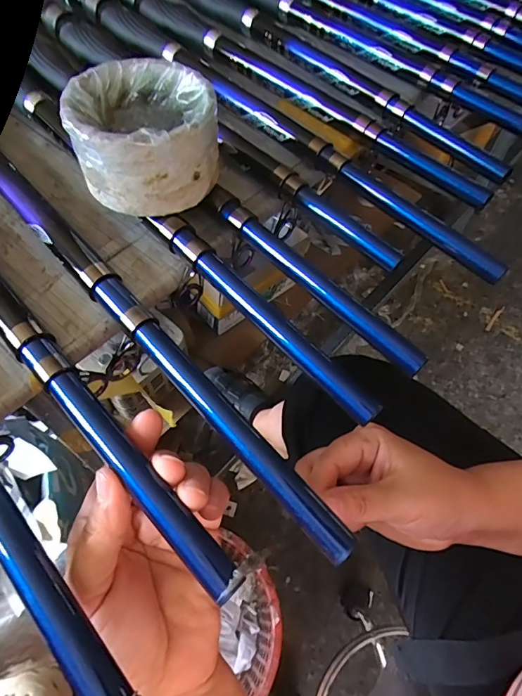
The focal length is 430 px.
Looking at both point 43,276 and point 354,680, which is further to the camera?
point 354,680

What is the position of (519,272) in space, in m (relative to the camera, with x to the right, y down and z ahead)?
(0.814, -0.238, 1.348)

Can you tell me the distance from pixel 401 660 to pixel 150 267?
1.352ft

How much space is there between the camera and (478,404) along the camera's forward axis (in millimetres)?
1088

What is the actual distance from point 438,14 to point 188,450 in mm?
877

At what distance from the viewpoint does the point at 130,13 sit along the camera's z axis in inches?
15.68

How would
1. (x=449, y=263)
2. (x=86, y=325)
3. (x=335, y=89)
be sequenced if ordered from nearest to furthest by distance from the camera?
1. (x=86, y=325)
2. (x=335, y=89)
3. (x=449, y=263)

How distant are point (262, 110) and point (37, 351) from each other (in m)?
0.24

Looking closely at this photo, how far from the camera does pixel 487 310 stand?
1269 mm

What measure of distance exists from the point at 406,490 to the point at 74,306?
8.47 inches

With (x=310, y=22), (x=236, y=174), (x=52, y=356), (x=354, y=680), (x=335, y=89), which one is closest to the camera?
(x=52, y=356)

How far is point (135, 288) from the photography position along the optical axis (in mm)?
249

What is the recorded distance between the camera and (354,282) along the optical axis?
1303mm

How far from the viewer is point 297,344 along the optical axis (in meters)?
0.22

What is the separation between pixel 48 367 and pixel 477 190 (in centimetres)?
27.8

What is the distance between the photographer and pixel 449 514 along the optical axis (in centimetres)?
24.7

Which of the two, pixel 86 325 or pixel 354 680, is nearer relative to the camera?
pixel 86 325

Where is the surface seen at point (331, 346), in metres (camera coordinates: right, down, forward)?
(0.156, -0.002, 0.945)

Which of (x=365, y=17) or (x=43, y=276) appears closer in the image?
(x=43, y=276)

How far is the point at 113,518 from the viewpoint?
17.6 centimetres

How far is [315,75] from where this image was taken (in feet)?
1.24

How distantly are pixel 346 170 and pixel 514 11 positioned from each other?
33.8 centimetres

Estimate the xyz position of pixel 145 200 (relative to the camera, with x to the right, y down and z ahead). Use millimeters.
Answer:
(-64, -83, 240)
